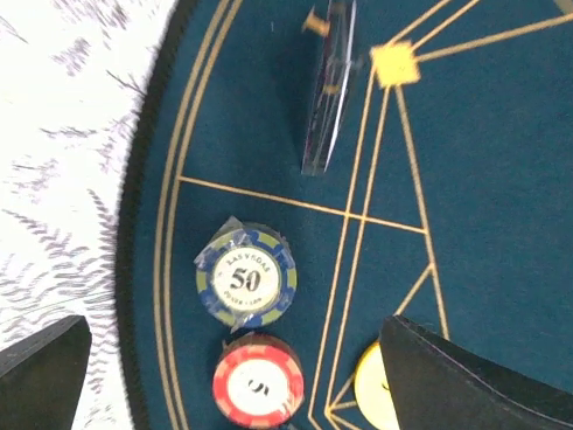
Approaching the yellow disc to sweep it apart from the red chip at (258, 381): come at it from the left or right, in camera terms?
Left.
After rotating the photo 90 degrees counterclockwise, is the red chip at (258, 381) higher or lower than the yellow disc?
Lower.
